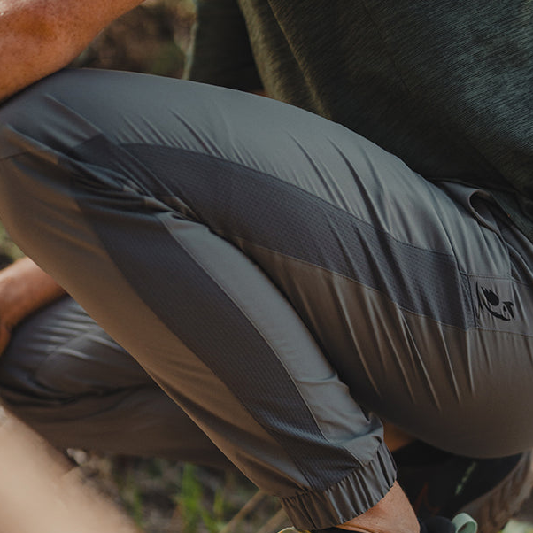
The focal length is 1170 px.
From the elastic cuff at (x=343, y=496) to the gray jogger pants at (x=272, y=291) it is 0.185 metres.
